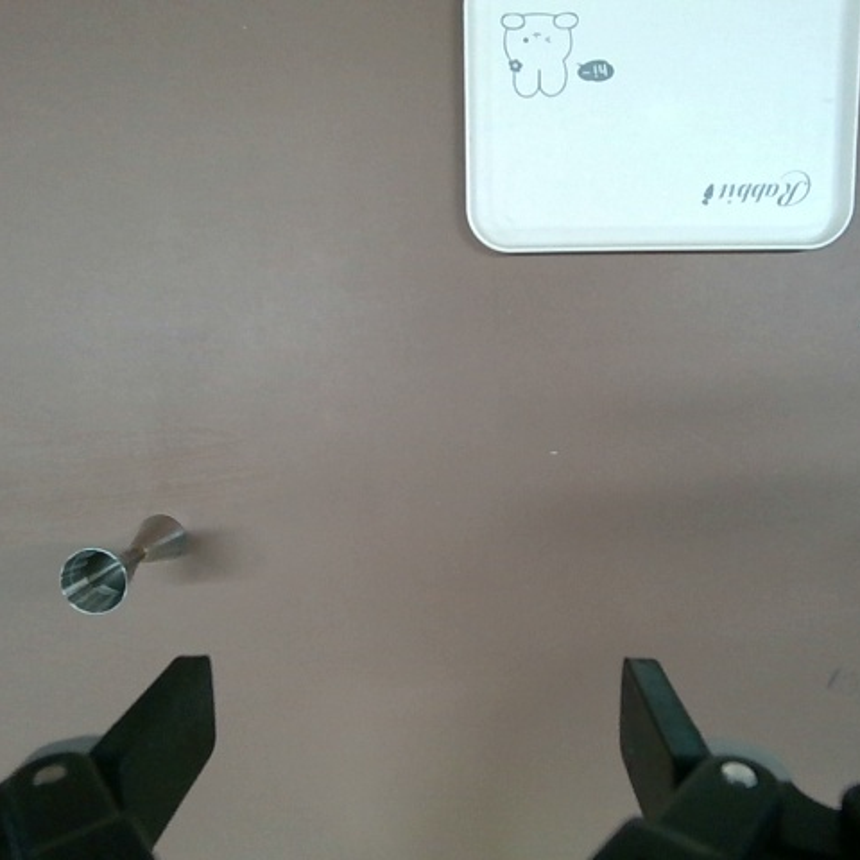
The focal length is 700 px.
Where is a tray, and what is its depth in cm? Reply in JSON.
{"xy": [663, 181], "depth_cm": 55.2}
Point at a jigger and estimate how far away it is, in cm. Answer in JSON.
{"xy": [117, 568], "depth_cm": 50.3}
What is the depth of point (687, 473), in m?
0.585
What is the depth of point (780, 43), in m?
0.540
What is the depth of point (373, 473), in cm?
58.5
